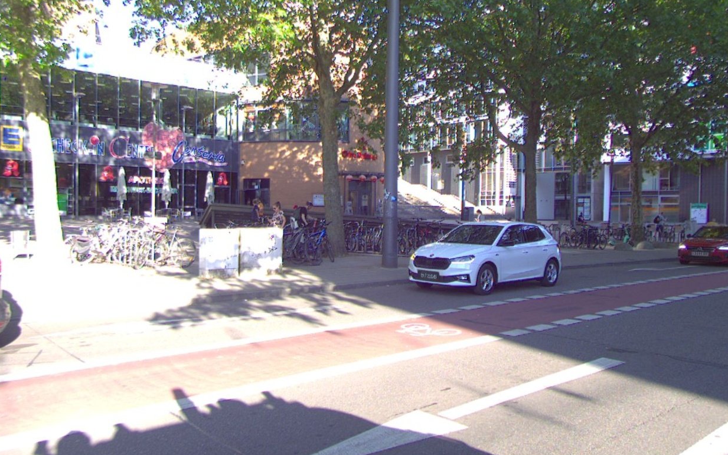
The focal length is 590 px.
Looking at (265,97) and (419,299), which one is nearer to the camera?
(419,299)

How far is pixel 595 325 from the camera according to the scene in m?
8.53

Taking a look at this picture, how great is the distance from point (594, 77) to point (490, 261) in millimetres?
15131

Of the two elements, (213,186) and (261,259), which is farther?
(213,186)

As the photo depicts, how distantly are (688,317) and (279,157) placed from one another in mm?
38224

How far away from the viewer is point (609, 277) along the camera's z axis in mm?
15388

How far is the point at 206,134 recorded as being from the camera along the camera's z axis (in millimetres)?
44516

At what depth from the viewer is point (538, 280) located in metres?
14.4

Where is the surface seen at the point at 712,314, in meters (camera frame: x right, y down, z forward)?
(5.36, 1.28, 9.55)

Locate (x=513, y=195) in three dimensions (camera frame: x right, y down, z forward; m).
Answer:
(18.41, -3.83, 74.33)

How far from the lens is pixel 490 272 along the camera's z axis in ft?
39.4

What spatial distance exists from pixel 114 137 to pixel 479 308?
36.2 meters

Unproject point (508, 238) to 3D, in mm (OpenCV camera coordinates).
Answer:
(2963, 224, 12379)

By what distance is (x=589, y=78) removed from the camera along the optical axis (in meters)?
24.7

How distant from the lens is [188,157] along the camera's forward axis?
43.3 meters

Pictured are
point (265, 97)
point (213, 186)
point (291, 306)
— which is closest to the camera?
point (291, 306)

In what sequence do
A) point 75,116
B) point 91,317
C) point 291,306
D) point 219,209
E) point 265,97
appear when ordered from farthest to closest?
point 75,116, point 219,209, point 265,97, point 291,306, point 91,317

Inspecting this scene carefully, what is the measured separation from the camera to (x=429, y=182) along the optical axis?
80.4 meters

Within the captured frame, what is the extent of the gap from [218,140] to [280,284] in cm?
3573

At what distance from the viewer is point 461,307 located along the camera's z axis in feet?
32.5

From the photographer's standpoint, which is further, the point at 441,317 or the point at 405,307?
the point at 405,307

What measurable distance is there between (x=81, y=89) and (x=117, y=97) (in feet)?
11.2

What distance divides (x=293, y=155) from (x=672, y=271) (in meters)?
32.0
